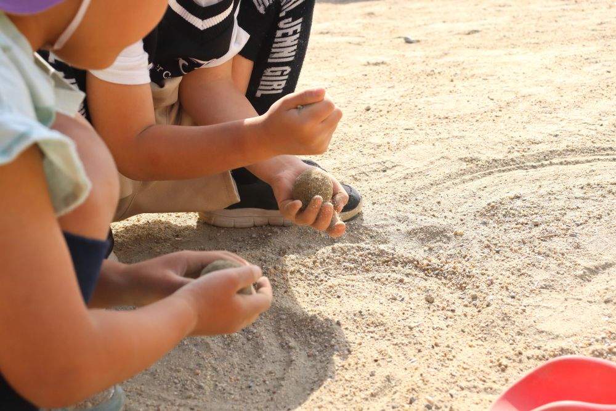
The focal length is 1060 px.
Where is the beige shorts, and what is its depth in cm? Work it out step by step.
Position in the image: (174, 189)
Edges: (167, 79), (177, 211)
Apparent size = √((177 − 167)² + (211 − 79)²) = 132 px
Actual size ≈ 15.7 cm
Distance = focal length × actual size / apparent size = 1060 × 15.7 / 132 = 126.1 cm
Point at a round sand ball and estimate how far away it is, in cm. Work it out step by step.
Position in the image: (224, 267)
Edges: (210, 262), (252, 288)
Apparent size = √((252 − 210)² + (288 − 262)²) = 49 px
Actual size ≈ 4.2 cm
Distance = focal length × actual size / apparent size = 1060 × 4.2 / 49 = 90.9 cm
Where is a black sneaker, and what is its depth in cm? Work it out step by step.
Position in the image: (264, 204)
Edges: (199, 214), (360, 198)
Apparent size = √((360 − 199)² + (214 − 198)²) = 162 px
Actual size ≈ 20.2 cm
Distance = focal length × actual size / apparent size = 1060 × 20.2 / 162 = 132.2 cm
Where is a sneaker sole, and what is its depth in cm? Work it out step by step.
Position in the image: (257, 217)
Edges: (200, 218), (360, 211)
Apparent size = √((360 − 200)² + (218 − 211)²) = 160 px
Actual size ≈ 20.0 cm
Distance = focal length × actual size / apparent size = 1060 × 20.0 / 160 = 132.5 cm
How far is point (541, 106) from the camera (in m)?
1.611
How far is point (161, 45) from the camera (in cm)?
118.5
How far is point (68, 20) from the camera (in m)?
0.837
